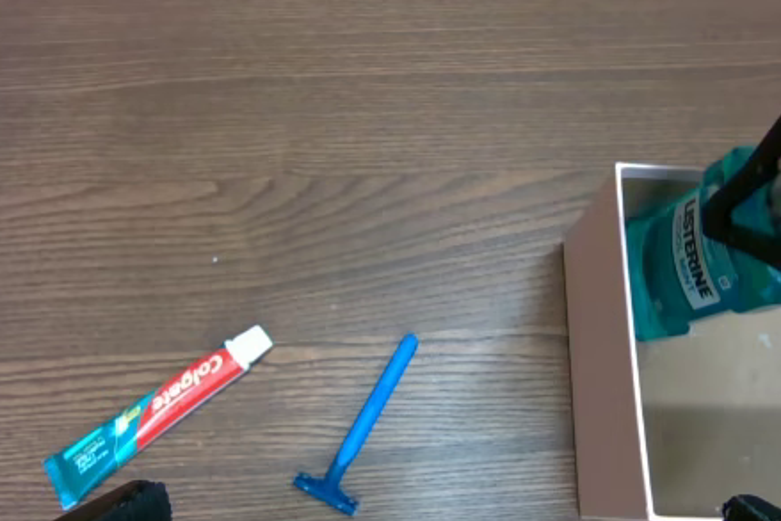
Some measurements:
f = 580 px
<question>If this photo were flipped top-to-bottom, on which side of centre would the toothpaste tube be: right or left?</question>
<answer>left</answer>
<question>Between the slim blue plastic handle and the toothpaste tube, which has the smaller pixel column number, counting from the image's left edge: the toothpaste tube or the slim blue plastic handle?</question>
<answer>the toothpaste tube</answer>
